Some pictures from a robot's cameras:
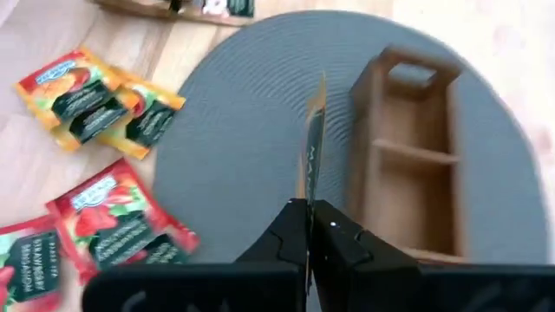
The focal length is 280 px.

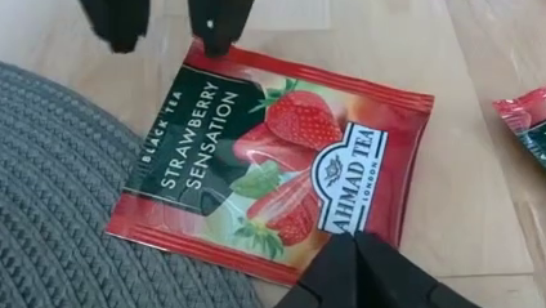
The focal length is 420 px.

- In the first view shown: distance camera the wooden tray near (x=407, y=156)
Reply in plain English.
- Seen from the camera, the wooden tray near (x=407, y=156) lies at a depth of 8.9 inches.
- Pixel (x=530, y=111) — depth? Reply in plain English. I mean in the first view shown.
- Pixel (x=530, y=111) is at a depth of 12.5 inches.
